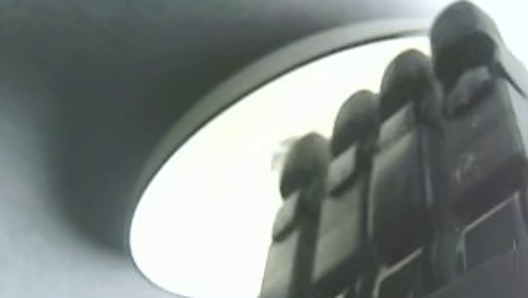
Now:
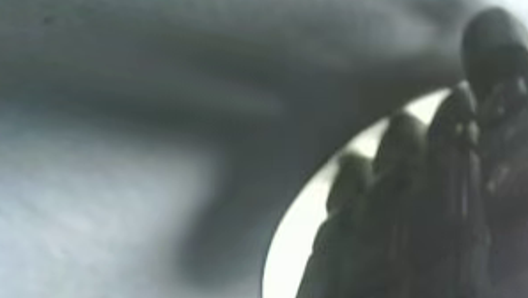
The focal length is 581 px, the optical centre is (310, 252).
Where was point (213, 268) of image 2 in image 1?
[112, 221]
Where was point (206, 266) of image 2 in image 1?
[103, 219]
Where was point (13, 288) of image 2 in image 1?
out of view
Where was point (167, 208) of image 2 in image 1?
[37, 156]
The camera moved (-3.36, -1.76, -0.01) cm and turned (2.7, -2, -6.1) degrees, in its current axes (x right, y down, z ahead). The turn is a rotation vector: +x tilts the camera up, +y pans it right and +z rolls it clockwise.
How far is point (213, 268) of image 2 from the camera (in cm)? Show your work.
Match in image 1: (112, 221)
Lens distortion: small
Without the rotation = (112, 221) rotated by (-2.7, 2, 6.1) degrees = (138, 229)
Parallax in x = 138 − 213 = -75 px
Pixels from centre = 138 − 310 = -172 px
Depth = (focal length × move right − pixels from centre × move ahead) ÷ parallax = (581 × (-3.36) − (-172) × (-0.01)) ÷ (-75) = (-1952.16 − 1.72) ÷ (-75) = -1953.88 ÷ (-75) = 26.1 cm
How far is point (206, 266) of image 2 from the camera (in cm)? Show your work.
Match in image 1: (103, 219)
Lens distortion: small
Without the rotation = (103, 219) rotated by (-2.7, 2, 6.1) degrees = (129, 226)
Parallax in x = 129 − 206 = -77 px
Pixels from centre = 129 − 310 = -181 px
Depth = (focal length × move right − pixels from centre × move ahead) ÷ parallax = (581 × (-3.36) − (-181) × (-0.01)) ÷ (-77) = (-1952.16 − 1.81) ÷ (-77) = -1953.97 ÷ (-77) = 25.4 cm
